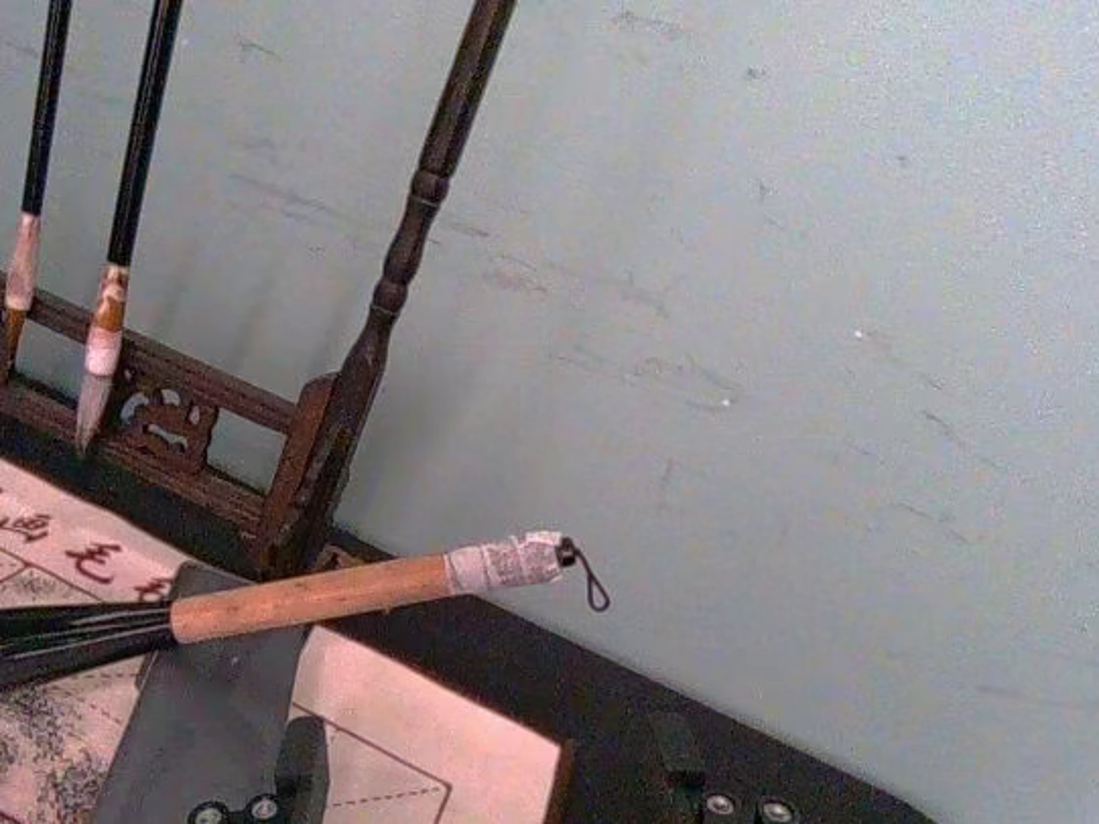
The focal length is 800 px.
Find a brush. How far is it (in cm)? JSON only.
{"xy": [110, 309], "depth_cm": 30.4}
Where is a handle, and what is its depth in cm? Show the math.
Pixel: (525, 559)
Endpoints: (171, 626), (558, 553)
Span in the image = √((558 - 171)² + (626 - 553)²) = 394 px
Real span ≈ 11.1 cm
Distance = focal length × real span / span in the image = 800 × 11.1 / 394 = 22.5 cm
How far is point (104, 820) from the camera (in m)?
0.19
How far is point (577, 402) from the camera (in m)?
0.40
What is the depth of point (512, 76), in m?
0.36
